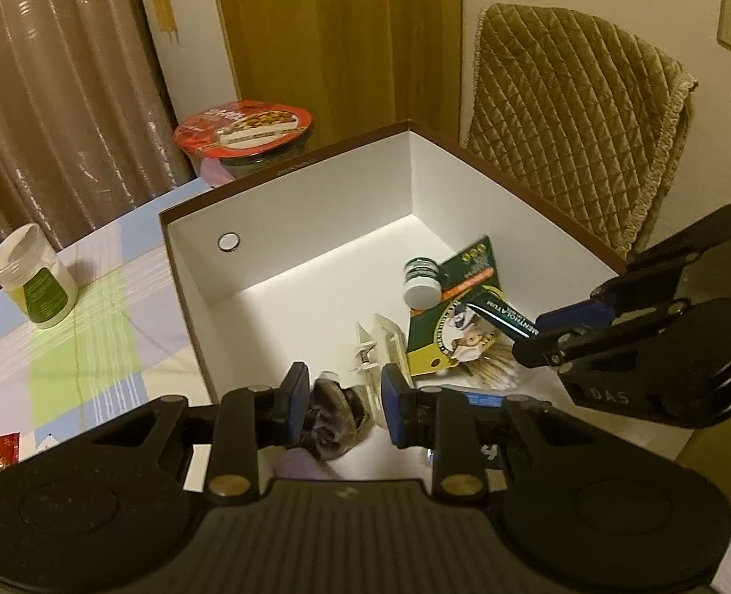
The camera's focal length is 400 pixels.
Q: Report the depth value at point column 518, row 304. Answer in metres.
A: About 0.329 m.
Q: Point column 345, row 18: less than 1 m from camera? Return a boolean.
A: True
Q: Work out how far point column 382, row 129 is from the camera's viewpoint. Answer in metres.
A: About 0.343 m.
Q: Distance from point column 382, row 129 to point column 111, row 190? Answer in metres.
A: About 1.268 m.
Q: For the log: distance between point column 515, row 260 and point column 345, row 18? Answer in metres.
A: About 0.505 m.
Q: i need the depth for point column 515, row 260
Answer in metres.
A: About 0.307 m.
Q: Would you say point column 616, row 347 lies more than 0.3 m from where the camera is? Return a boolean.
A: False
